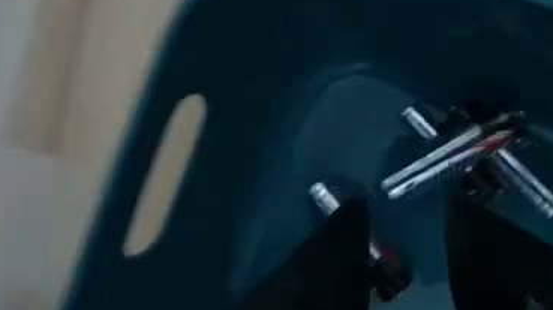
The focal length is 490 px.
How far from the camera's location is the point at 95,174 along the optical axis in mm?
219

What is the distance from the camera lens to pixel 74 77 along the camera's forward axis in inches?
8.75

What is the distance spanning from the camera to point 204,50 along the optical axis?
13.0cm

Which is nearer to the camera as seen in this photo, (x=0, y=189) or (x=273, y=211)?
(x=273, y=211)

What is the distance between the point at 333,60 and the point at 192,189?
69 mm

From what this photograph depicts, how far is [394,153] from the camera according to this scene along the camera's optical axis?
178 mm

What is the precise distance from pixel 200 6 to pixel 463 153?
9.9 cm

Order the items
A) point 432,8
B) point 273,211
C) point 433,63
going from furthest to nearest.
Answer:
point 273,211 > point 433,63 > point 432,8

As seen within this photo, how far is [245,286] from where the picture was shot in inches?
7.65

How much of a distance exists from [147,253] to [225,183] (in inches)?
1.45

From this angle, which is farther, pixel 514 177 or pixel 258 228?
pixel 258 228

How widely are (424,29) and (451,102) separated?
0.156 feet

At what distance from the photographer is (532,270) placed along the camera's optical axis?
0.212 ft

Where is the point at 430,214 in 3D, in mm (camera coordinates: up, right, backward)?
(-22, 57, -174)

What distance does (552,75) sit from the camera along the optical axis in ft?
0.398

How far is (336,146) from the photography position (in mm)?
185

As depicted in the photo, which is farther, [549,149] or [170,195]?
[170,195]

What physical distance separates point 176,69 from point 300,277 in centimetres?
7.3

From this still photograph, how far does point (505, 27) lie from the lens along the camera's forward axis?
0.352ft

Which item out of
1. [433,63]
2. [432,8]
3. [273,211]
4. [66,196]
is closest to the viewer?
[432,8]

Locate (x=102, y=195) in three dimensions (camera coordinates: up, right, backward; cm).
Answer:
(-1.0, -4.1, -12.4)

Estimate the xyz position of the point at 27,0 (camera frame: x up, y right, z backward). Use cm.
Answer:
(6.8, -10.8, -22.9)

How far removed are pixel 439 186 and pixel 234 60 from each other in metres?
0.087
